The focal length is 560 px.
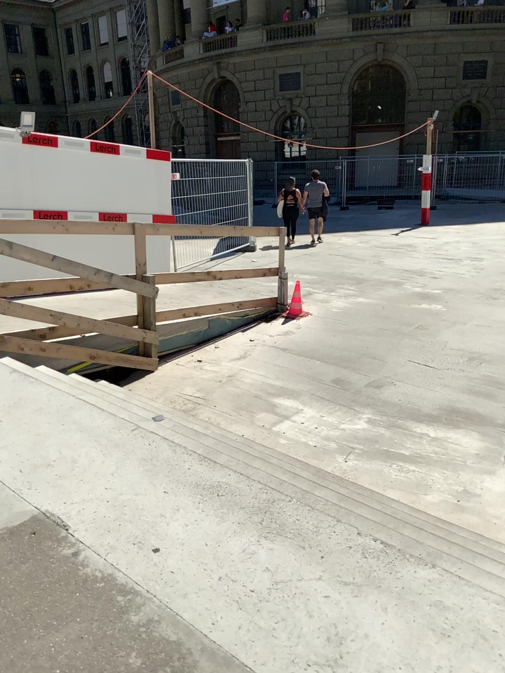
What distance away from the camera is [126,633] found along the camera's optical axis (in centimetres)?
167

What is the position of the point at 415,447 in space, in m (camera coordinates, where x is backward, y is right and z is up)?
(-4.30, 1.25, -0.86)

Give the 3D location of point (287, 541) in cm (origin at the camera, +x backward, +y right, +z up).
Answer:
(-202, 12, -75)

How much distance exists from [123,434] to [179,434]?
0.28 meters

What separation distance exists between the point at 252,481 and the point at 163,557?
1.85 ft

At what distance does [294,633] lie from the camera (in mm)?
1648

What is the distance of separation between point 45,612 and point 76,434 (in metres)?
1.19

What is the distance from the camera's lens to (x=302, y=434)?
15.5 ft

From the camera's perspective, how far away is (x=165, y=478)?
7.99 ft

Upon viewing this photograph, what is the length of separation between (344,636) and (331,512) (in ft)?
3.11

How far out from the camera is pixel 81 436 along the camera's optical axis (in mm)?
2844

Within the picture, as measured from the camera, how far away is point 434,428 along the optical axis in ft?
14.9

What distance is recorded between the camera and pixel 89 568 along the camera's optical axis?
6.39ft

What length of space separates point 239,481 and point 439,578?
893 mm

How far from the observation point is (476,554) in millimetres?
2172

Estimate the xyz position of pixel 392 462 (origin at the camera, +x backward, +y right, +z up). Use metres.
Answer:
(-4.11, 1.02, -0.94)

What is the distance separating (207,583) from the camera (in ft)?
6.07
